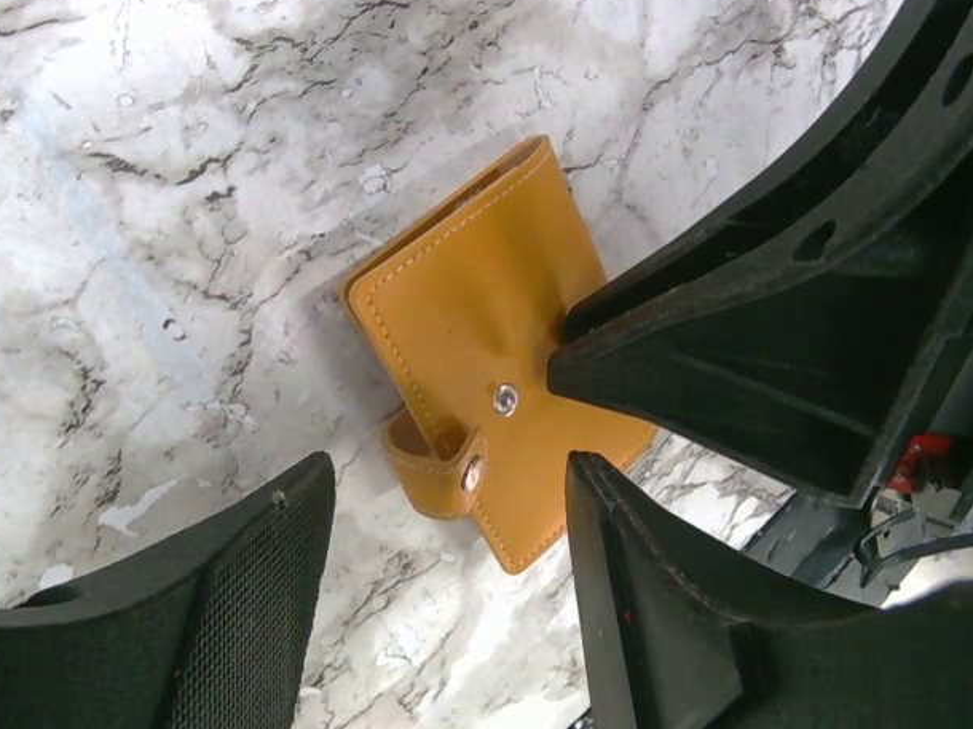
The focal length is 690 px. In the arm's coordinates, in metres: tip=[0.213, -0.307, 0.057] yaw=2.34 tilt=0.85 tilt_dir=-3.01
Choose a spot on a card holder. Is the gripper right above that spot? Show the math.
Card holder: pixel (464, 292)
Where the gripper would land: (358, 417)
Gap right in the picture ~ 0.021 m
Gap up in the picture ~ 0.034 m
Picture right, in the arm's axes = (cos(yaw), sin(yaw)) = (cos(2.34), sin(2.34)) = (-0.696, 0.718)
Picture up, in the arm's axes = (-sin(yaw), cos(yaw)) = (-0.718, -0.696)
Move = gap right * picture right + gap up * picture up = 0.021 * (-0.696, 0.718) + 0.034 * (-0.718, -0.696) = (-0.039, -0.009) m
Goal = tip + move = (0.213, -0.307) + (-0.039, -0.009) = (0.174, -0.316) m
Length of the move = sqrt((-0.039)**2 + (-0.009)**2) = 0.040 m
Lined up (within 0.02 m)? 0.040 >= 0.02, so no
